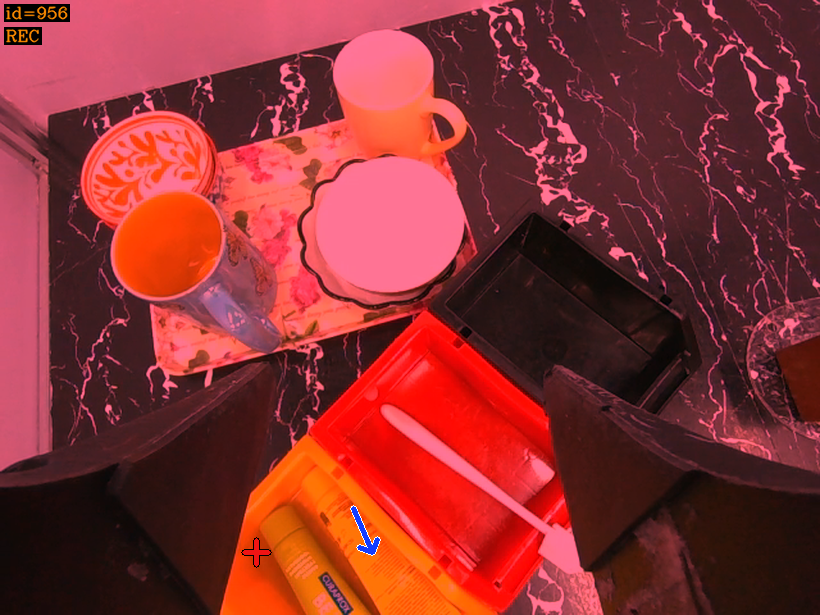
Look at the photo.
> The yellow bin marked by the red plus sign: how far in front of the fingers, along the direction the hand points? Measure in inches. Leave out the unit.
0.9
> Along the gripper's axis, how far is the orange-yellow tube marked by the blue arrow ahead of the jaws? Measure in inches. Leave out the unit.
0.6
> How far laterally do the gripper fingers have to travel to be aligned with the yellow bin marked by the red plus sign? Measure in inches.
4.6 left
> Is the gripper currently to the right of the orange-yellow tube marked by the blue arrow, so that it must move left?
Yes.
